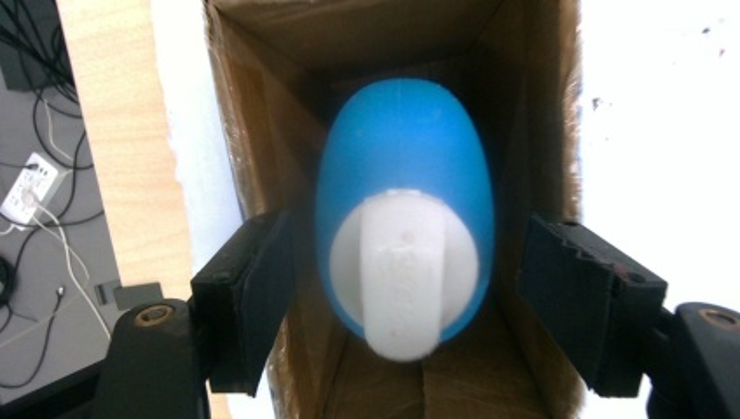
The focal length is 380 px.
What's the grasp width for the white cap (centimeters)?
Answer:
about 3.2 centimeters
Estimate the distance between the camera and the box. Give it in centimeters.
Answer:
about 15.6 centimeters
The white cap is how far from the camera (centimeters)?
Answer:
about 7.5 centimeters
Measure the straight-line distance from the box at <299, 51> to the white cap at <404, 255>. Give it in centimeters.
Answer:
about 11.6 centimeters
